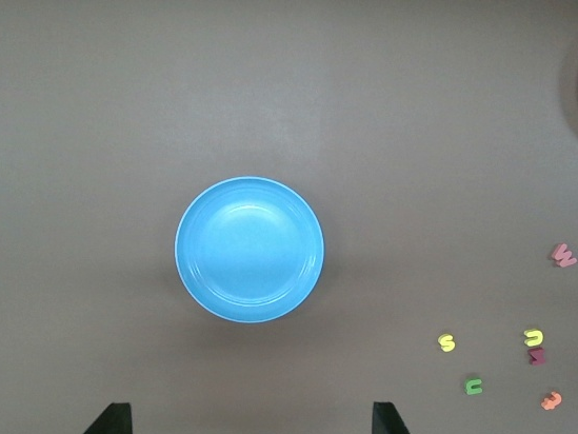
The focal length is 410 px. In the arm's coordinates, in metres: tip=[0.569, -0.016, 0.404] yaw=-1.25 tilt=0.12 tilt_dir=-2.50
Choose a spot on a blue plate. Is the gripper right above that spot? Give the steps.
Blue plate: pixel (248, 241)
Spot straight below the gripper: (260, 243)
Gap right in the image ≈ -0.016 m
Gap up in the image ≈ 0.003 m
Image right, in the arm's axes = (cos(yaw), sin(yaw)) = (cos(-1.25), sin(-1.25)) = (0.315, -0.949)
Image up, in the arm's axes = (-sin(yaw), cos(yaw)) = (0.949, 0.315)
Move = gap right * image right + gap up * image up = -0.016 * (0.315, -0.949) + 0.003 * (0.949, 0.315) = (-0.002, 0.016) m
New position = tip + move = (0.569, -0.016) + (-0.002, 0.016) = (0.567, 0.000) m
Distance to move = sqrt((-0.002)^2 + 0.016^2) = 0.016 m
Lined up (within 0.02 m)? 0.016 < 0.02, so yes
